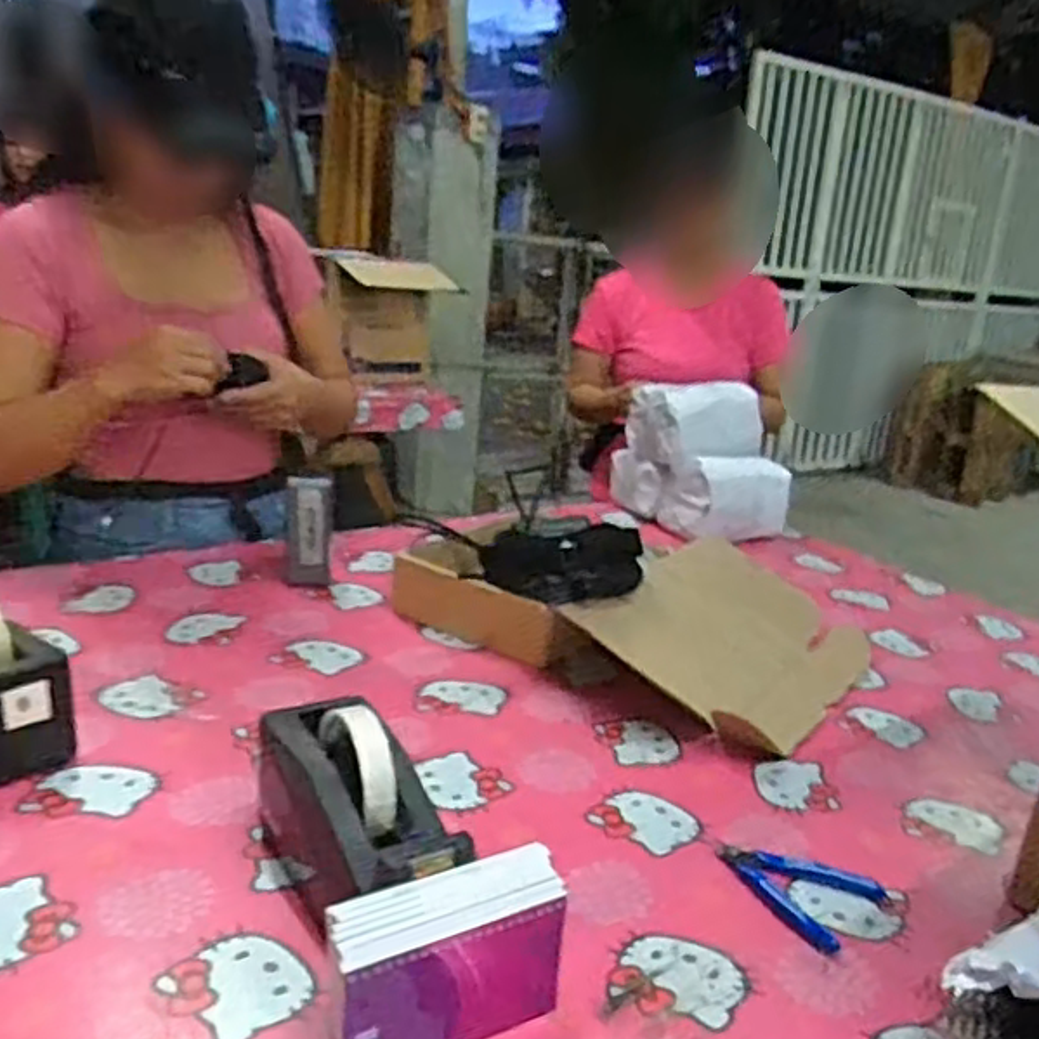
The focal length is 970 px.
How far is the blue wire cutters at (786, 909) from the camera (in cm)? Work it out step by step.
Edge pixels: (720, 849), (839, 949)
Physical size: about 11.3 cm
Size in pixels = sqrt((839 - 720)^2 + (949 - 849)^2) = 155 px
Distance = focal length * physical size / size in pixels = 970 * 11.3 / 155 = 70.7 cm
